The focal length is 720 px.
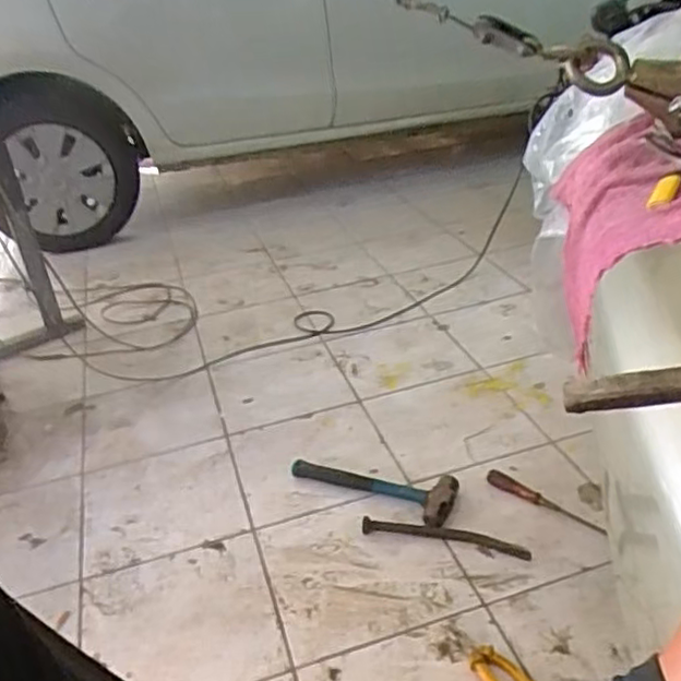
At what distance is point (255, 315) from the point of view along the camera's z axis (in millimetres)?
2267

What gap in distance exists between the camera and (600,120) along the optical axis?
999mm

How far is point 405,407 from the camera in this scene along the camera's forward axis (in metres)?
1.676

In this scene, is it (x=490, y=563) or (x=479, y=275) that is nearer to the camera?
(x=490, y=563)

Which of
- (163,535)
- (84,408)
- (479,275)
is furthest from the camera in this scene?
(479,275)

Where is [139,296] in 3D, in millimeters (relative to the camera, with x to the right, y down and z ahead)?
(-677, -149, 2412)

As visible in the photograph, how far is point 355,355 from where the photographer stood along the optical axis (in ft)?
6.172

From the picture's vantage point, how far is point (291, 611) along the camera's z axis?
3.796ft

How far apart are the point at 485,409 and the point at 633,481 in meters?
0.401

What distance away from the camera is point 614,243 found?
0.744m

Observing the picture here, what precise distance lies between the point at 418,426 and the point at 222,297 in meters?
0.960

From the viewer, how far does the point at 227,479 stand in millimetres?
1487

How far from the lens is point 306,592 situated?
119.1 centimetres

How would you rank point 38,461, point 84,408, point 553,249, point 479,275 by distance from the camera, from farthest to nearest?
point 479,275 > point 84,408 > point 38,461 > point 553,249

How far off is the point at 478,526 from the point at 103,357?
48.71 inches

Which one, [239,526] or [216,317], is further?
[216,317]

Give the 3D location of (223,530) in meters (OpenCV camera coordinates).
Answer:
(-0.221, 0.358, 1.348)

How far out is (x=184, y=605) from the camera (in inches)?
47.55

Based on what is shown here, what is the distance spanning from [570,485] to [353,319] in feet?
2.973

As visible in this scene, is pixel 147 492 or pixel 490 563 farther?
pixel 147 492

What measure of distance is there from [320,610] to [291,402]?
64.1 cm

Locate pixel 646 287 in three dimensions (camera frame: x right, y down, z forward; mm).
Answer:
(310, -54, 725)

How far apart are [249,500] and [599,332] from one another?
866mm
